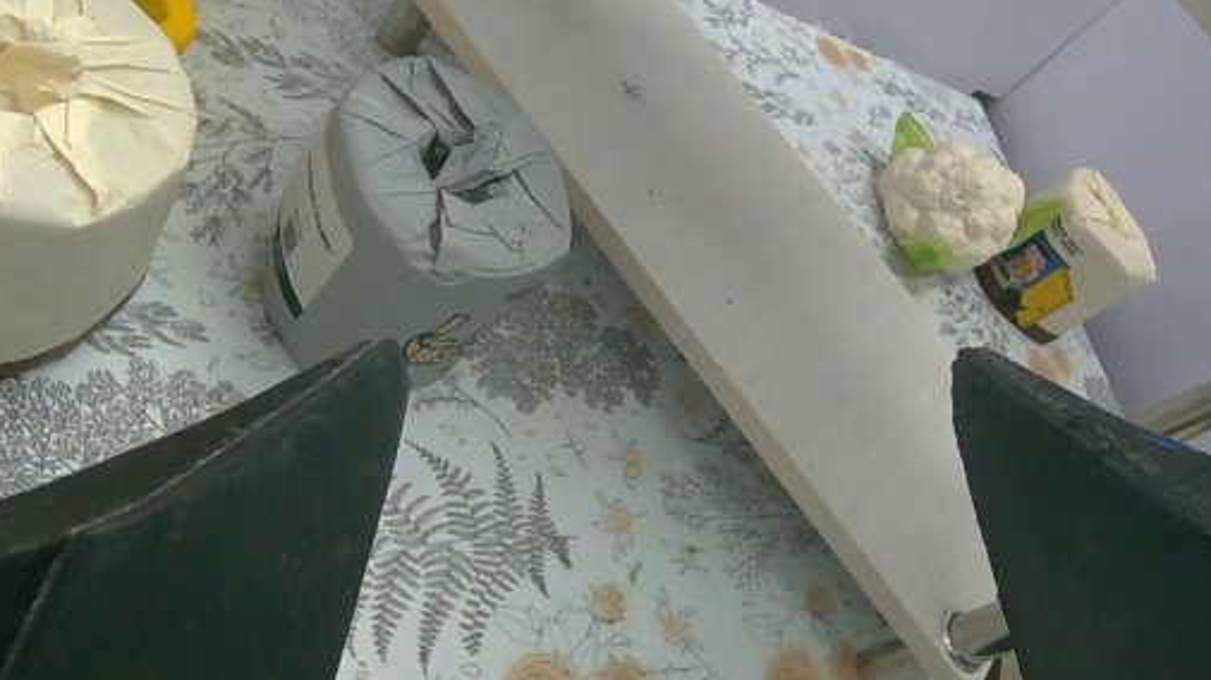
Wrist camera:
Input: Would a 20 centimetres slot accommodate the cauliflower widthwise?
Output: yes
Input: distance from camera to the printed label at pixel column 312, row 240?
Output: 38.3 centimetres
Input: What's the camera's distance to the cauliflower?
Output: 75.3 centimetres
